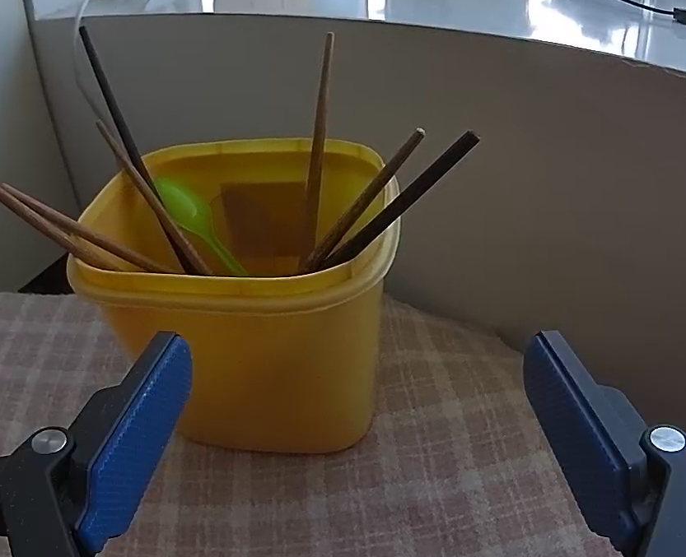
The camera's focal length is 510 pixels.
> What's the distance to the surface at column 465, row 415 from the camera position?
0.275 m.
> What is the true 3D distance from the surface at column 465, row 415 to the surface at column 459, row 236?
0.132 m.
> Is the surface at column 415, row 85 more in the foreground than the surface at column 104, row 445?
No.
